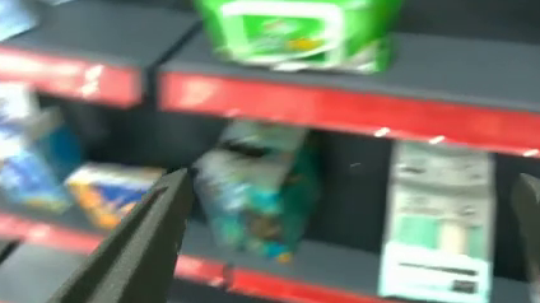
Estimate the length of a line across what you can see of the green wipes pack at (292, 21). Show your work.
Actual size: about 19.0 cm
Opposite edges: (204, 21), (392, 21)
Size in pixels = 392 - 204 = 188 px
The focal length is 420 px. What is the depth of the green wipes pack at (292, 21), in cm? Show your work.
Depth = focal length * actual size / size in pixels = 420 * 19.0 / 188 = 42.4 cm
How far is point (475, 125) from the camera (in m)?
0.404
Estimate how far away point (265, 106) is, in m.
0.445
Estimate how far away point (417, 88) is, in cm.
41.6
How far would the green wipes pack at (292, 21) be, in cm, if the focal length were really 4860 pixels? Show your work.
Depth = focal length * actual size / size in pixels = 4860 * 19.0 / 188 = 491.2 cm
